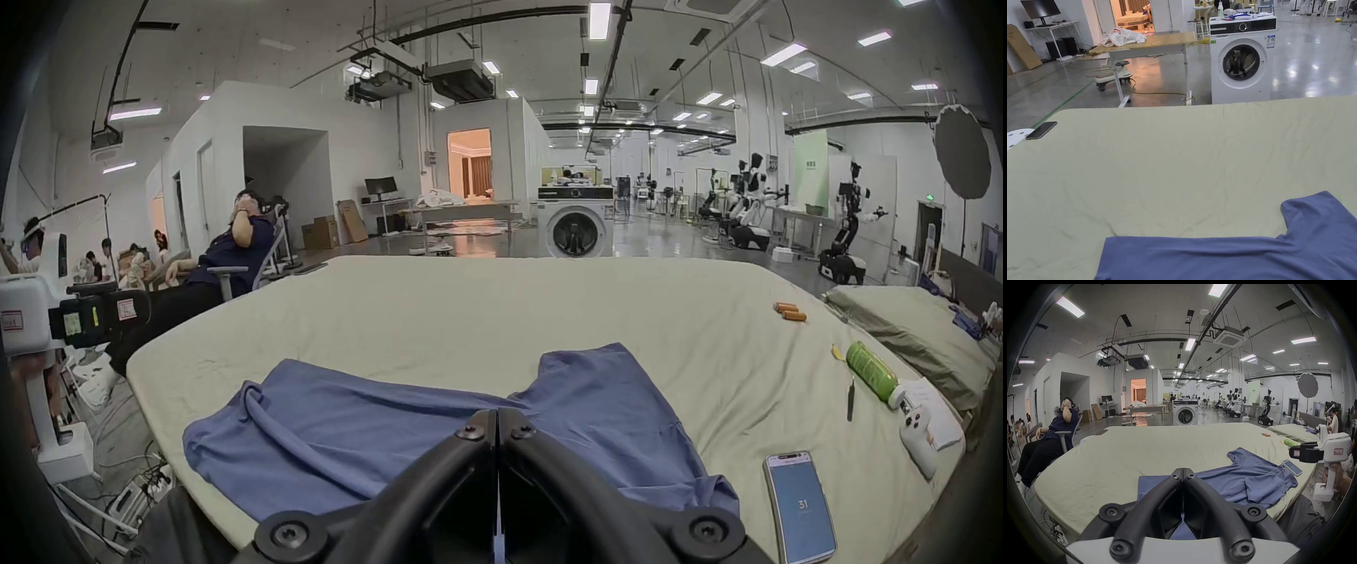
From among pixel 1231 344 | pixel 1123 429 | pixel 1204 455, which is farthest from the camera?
pixel 1231 344

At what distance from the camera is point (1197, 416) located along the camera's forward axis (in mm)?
2465

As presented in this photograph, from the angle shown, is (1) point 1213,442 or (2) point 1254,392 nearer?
(1) point 1213,442

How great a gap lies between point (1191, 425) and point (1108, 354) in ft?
21.281

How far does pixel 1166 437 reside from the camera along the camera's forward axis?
84.5cm

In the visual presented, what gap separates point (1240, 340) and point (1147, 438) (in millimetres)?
4505

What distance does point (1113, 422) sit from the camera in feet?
12.921

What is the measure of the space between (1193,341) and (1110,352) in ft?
15.423

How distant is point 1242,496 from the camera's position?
0.261 m

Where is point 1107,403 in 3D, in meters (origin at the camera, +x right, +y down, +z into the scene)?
(-4.458, -1.232, 5.029)

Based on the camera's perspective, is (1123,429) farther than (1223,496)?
Yes

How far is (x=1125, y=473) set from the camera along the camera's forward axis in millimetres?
388

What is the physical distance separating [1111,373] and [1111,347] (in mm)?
2465

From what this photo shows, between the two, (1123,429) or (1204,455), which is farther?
(1123,429)

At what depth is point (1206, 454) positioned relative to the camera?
57.9cm

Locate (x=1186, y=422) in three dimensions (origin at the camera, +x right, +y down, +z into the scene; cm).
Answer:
(10.2, -4.7, 252.4)

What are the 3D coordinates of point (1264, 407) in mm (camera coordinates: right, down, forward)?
(3746, -754, 3717)

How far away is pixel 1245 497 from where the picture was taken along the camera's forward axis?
25.4 centimetres

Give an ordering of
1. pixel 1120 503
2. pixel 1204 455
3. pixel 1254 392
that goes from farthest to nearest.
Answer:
pixel 1254 392, pixel 1204 455, pixel 1120 503

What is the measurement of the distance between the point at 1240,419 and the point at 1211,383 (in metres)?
4.971

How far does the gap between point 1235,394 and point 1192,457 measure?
208.52 inches

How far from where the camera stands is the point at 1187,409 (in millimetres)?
2410

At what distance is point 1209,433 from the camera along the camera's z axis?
3.070ft
